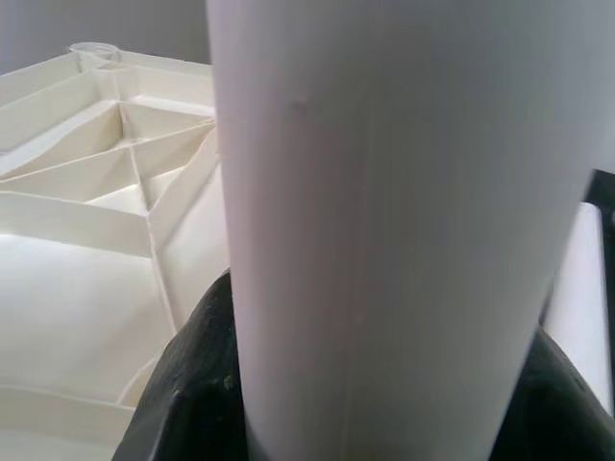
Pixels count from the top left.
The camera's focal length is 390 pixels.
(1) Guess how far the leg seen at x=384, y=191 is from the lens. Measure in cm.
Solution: 4.7
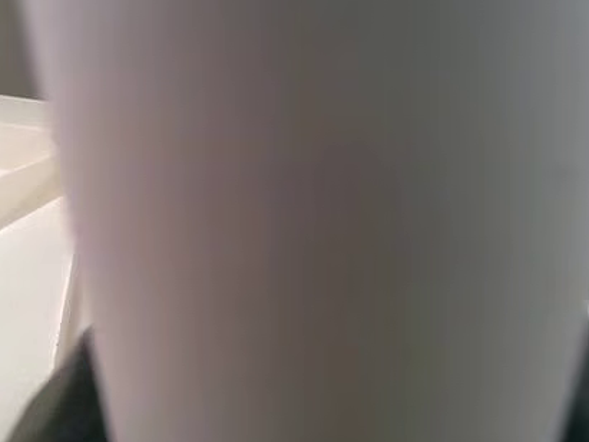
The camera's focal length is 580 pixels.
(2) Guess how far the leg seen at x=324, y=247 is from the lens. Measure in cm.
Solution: 5.3
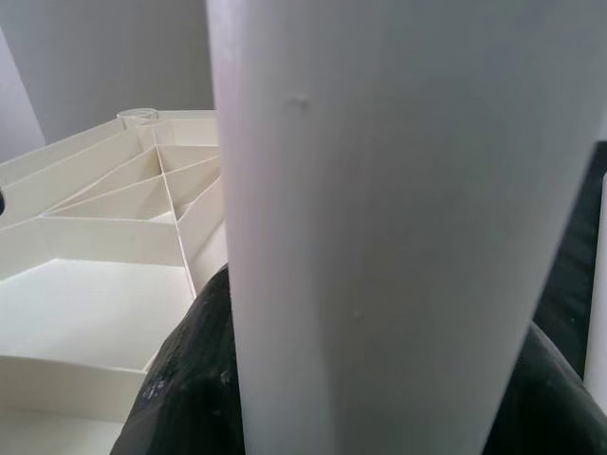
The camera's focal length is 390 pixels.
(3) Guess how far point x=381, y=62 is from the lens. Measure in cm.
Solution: 4.2
